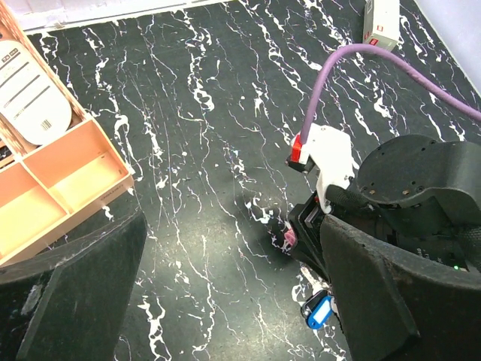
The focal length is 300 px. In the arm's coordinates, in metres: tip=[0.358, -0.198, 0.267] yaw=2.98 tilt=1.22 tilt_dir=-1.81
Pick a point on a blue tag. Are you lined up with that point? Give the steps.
Blue tag: at (319, 310)
Spot straight below the gripper: (191, 260)
Gap right in the image ≈ 0.172 m
Gap up in the image ≈ -0.061 m
Image right, in the arm's axes = (cos(yaw), sin(yaw)) = (cos(2.98), sin(2.98)) = (-0.987, 0.161)
Image up, in the arm's axes = (-sin(yaw), cos(yaw)) = (-0.161, -0.987)
Move = gap right × image right + gap up × image up = 0.172 × (-0.987, 0.161) + (-0.061) × (-0.161, -0.987) = (-0.160, 0.088) m
New position = tip + move = (0.358, -0.198) + (-0.160, 0.088) = (0.198, -0.110) m
Distance to move = √((-0.160)² + 0.088²) = 0.183 m
Lined up (within 0.02 m)? 0.183 ≥ 0.02, so no
